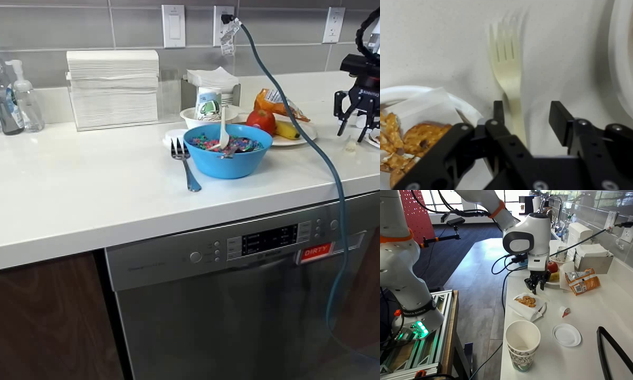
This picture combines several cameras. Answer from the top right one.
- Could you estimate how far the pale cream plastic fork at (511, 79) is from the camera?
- It's about 0.165 m away.
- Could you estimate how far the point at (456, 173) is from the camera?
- It's about 0.099 m away.
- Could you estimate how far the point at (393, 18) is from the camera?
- It's about 0.138 m away.
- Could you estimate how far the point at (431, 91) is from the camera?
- It's about 0.143 m away.
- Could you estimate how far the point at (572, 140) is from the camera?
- It's about 0.125 m away.
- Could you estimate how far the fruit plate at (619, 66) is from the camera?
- It's about 0.163 m away.
